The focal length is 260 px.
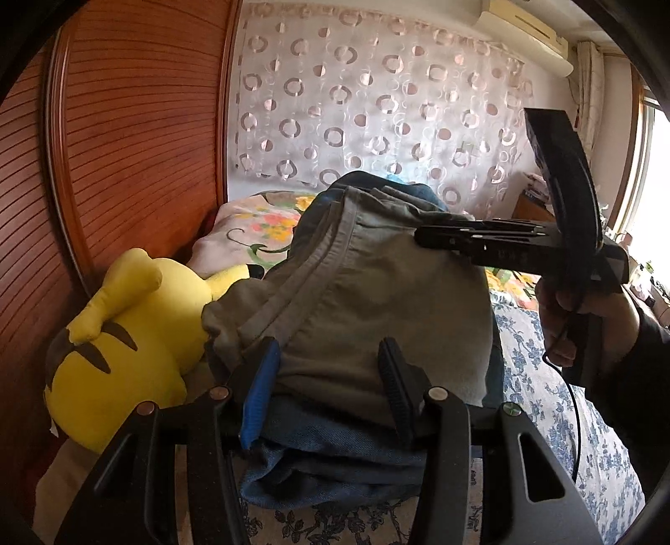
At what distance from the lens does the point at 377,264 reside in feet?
0.523

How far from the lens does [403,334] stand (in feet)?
0.405

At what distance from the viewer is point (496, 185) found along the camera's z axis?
157.9 cm

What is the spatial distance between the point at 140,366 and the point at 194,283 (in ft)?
0.561

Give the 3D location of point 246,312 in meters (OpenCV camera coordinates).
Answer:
(-0.041, 0.015, 0.126)

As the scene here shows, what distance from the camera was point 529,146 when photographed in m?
1.319

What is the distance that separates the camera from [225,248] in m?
0.659

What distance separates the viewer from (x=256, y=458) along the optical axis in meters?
0.093

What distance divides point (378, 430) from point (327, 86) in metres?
1.856

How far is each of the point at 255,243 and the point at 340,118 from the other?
1299 mm

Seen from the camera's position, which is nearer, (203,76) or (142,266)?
(142,266)

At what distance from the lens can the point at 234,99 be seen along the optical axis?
142.6 centimetres

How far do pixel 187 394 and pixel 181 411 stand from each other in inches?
12.98

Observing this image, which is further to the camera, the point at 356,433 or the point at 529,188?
the point at 529,188

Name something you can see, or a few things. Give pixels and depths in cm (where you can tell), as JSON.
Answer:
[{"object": "slatted wooden wardrobe door", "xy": [138, 125], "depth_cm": 39.1}, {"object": "yellow plush toy", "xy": [125, 335], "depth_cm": 25.8}, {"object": "curtain", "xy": [377, 105], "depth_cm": 141.4}, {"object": "blue-flowered sheet", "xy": [544, 398]}]

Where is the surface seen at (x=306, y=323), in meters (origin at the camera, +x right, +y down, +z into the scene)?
(-0.010, 0.019, 0.122)

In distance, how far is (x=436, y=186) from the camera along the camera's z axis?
67.09 inches
